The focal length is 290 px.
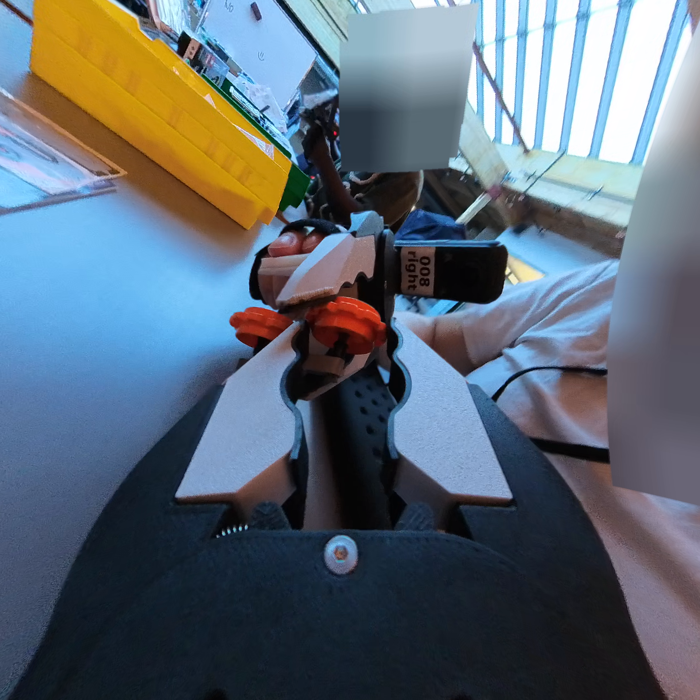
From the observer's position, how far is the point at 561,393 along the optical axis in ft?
0.89

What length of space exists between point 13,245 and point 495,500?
261mm

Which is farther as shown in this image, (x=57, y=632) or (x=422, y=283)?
(x=422, y=283)

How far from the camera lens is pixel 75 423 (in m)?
0.13

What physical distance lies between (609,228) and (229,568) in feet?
20.73

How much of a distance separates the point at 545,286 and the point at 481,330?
0.305 ft

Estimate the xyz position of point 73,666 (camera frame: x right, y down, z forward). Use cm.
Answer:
(-3.9, 4.5, 4.2)

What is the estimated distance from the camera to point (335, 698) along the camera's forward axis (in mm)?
37

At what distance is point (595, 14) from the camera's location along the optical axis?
3917 millimetres

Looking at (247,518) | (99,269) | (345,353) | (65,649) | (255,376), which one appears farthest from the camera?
(99,269)

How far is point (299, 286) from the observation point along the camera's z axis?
117 millimetres

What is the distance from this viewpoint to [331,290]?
126 millimetres

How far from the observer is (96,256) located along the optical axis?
204mm

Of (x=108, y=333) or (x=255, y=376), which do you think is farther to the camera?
(x=108, y=333)

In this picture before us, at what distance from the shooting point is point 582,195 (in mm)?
4852

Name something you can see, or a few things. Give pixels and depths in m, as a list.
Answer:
- grey table [94,322]: 0.169 m
- yellow bin [151,98]: 0.338 m
- printed sheet [38,163]: 0.223 m

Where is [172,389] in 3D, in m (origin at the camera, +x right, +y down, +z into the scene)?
(-0.105, 0.023, 0.174)

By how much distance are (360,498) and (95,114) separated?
1.660 ft
